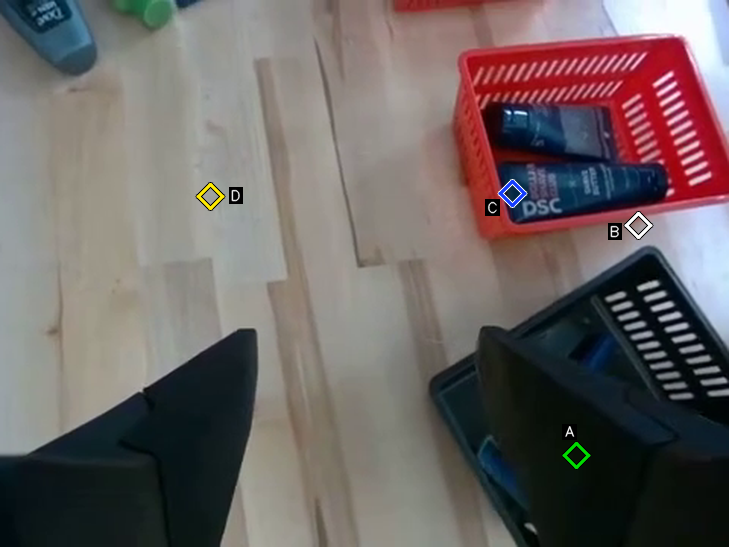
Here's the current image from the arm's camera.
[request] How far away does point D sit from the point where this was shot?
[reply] The camera is 30.3 centimetres from point D.
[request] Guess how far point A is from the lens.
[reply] Depth: 7.4 centimetres.
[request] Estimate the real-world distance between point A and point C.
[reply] I'd say 27.5 centimetres.
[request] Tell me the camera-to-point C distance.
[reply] Maybe 33.0 centimetres.
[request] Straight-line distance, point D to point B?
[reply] Looks like 28.7 centimetres.
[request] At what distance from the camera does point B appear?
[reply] That's 34.9 centimetres.
